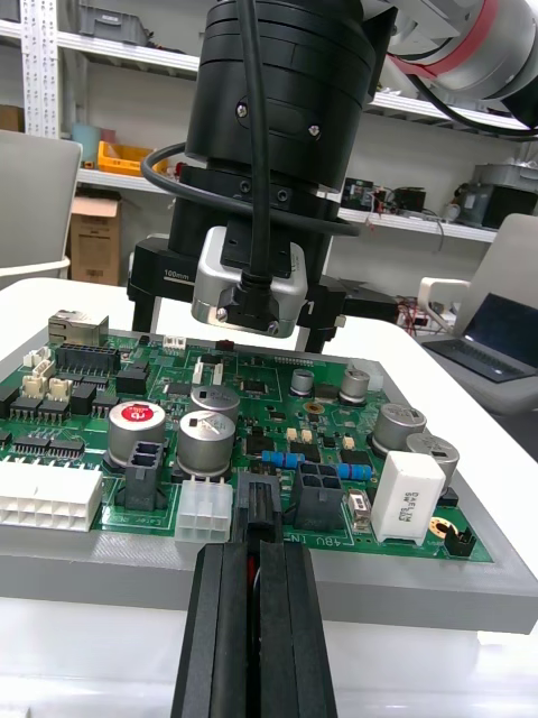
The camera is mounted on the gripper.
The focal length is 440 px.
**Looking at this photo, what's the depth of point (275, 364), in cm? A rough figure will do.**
Looks like 23 cm.

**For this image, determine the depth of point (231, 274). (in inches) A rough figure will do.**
The depth is 6 in.

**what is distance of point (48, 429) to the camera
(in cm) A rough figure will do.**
I'd estimate 16 cm.

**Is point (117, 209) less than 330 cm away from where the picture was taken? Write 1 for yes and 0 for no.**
1

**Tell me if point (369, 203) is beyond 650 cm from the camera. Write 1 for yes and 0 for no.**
0

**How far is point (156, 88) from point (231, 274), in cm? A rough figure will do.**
It comes to 284 cm.

